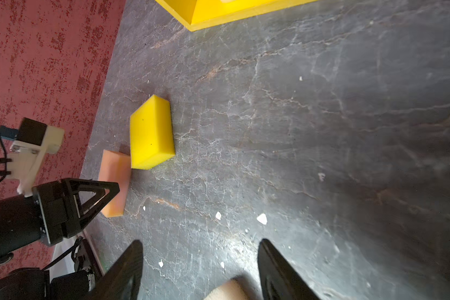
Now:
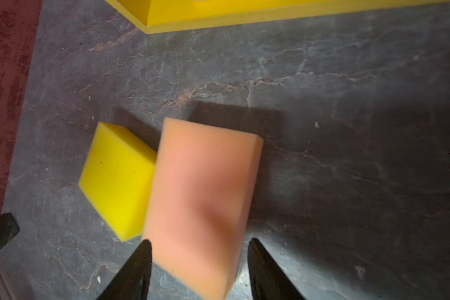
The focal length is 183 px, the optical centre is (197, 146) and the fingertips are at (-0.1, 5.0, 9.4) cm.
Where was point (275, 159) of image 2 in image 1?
[271, 106]
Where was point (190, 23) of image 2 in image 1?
[220, 19]
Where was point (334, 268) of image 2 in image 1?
[304, 177]
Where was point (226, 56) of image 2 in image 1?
[243, 39]
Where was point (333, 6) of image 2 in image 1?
out of view
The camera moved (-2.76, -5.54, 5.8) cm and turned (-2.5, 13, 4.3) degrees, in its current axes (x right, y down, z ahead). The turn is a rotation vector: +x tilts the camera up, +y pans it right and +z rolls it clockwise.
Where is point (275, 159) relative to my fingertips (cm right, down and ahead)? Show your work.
Match in image 1: (271, 106)
Lens distortion: small
With the camera's turn undone = (271, 106) rotated by (2.5, -13, -4.3) degrees = (223, 97)
Shift in y = 97 - 159 = -62 px
Pixels from centre = 97 - 146 = -49 px
Depth = (focal length * move down - pixels from centre * move ahead) / shift = (183 * (-5.54) - (-49) * 5.8) / (-62) = (-1013.82 - (-284.2)) / (-62) = -729.62 / (-62) = 11.8 cm
Right of the camera = (x - centre x) * depth / focal length = (275 - 197) * 11.8 / 183 = 5.0 cm
Down from the camera = (y - centre y) * depth / focal length = (159 - 146) * 11.8 / 183 = 0.8 cm
From the fingertips = (right, down, depth) - fingertips = (5.0, 0.8, 11.8) - (-0.1, 5.0, 9.4) = (5.1, -4.2, 2.4) cm
Between the fingers? no
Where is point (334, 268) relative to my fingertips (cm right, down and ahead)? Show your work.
Match in image 1: (304, 177)
Lens distortion: small
With the camera's turn undone = (304, 177) rotated by (2.5, -13, -4.3) degrees = (255, 160)
Shift in y = 160 - 268 = -108 px
Pixels from centre = 160 - 146 = 14 px
Depth = (focal length * move down - pixels from centre * move ahead) / shift = (183 * (-5.54) - 14 * 5.8) / (-108) = (-1013.82 - 81.2) / (-108) = -1095.02 / (-108) = 10.1 cm
Right of the camera: about 7.6 cm
Down from the camera: about 6.4 cm
From the fingertips = (right, down, depth) - fingertips = (7.6, 6.4, 10.1) - (-0.1, 5.0, 9.4) = (7.7, 1.4, 0.7) cm
Between the fingers? no
